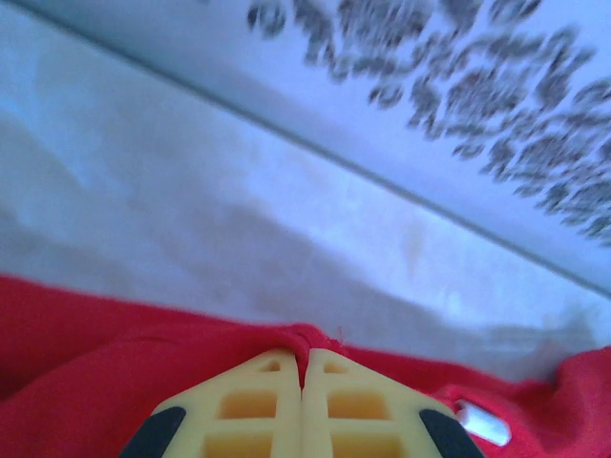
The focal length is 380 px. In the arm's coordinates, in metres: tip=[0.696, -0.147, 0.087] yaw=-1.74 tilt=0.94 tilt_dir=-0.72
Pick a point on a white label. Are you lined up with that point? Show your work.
White label: pixel (477, 421)
Spot straight below the gripper: (211, 362)
Gap right in the picture ~ 0.089 m
Gap up in the picture ~ -0.021 m
Picture right, in the arm's axes = (cos(yaw), sin(yaw)) = (cos(-1.74), sin(-1.74)) = (-0.168, -0.986)
Picture up, in the arm's axes = (-sin(yaw), cos(yaw)) = (0.986, -0.168)
Move = gap right * picture right + gap up * picture up = 0.089 * (-0.168, -0.986) + (-0.021) * (0.986, -0.168) = (-0.036, -0.084) m
Goal = tip + move = (0.696, -0.147) + (-0.036, -0.084) = (0.660, -0.231) m
Distance to move = sqrt((-0.036)**2 + (-0.084)**2) = 0.091 m
Lined up (within 0.02 m)? 0.091 >= 0.02, so no
